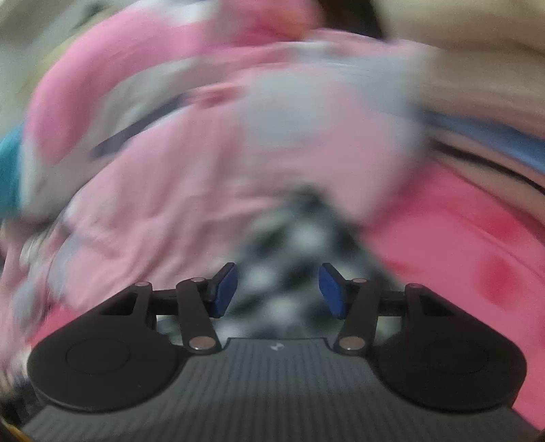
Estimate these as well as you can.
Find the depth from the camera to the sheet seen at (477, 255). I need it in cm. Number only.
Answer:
16.8
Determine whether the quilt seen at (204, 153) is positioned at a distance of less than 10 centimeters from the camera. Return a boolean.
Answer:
False
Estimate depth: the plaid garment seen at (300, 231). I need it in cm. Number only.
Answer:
23.5
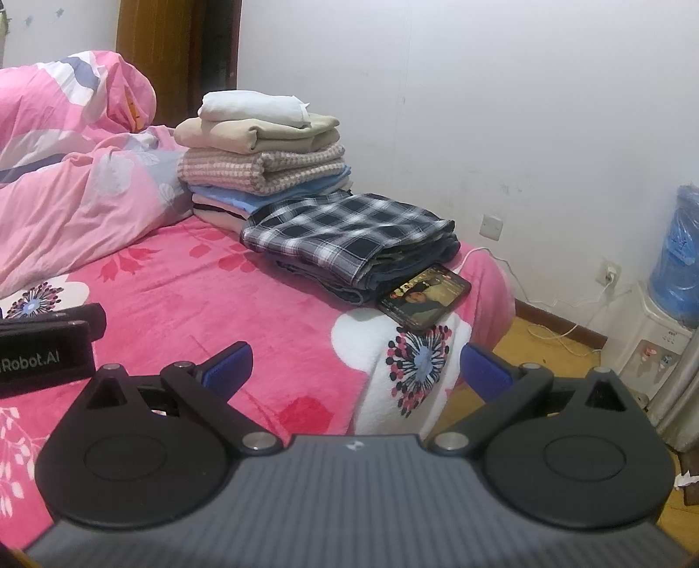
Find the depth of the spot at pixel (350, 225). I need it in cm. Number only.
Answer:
49.4
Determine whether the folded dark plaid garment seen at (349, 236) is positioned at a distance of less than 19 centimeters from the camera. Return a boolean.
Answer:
False
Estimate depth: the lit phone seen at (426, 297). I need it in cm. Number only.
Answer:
45.0
